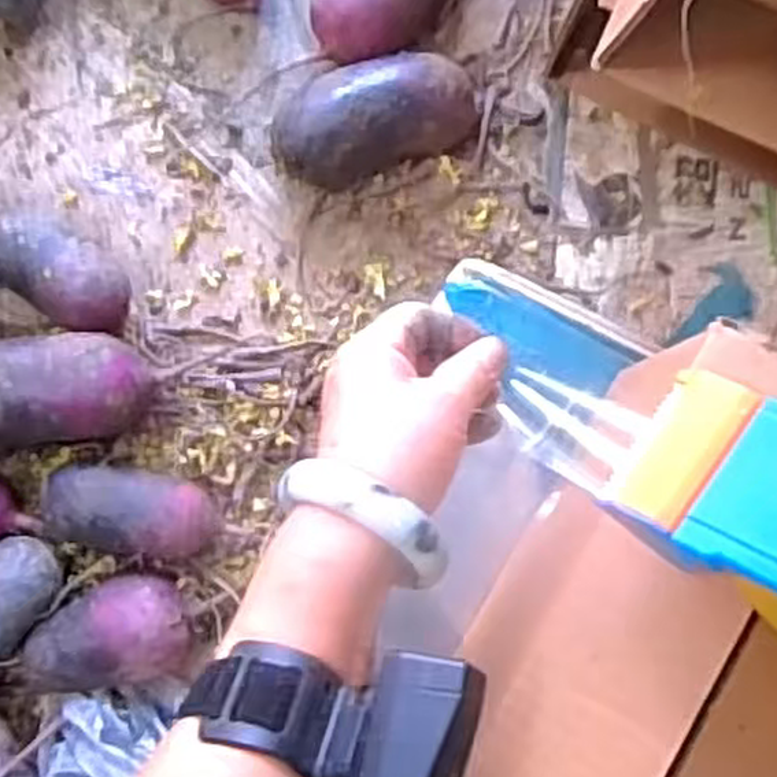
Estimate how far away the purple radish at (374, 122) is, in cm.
64.6
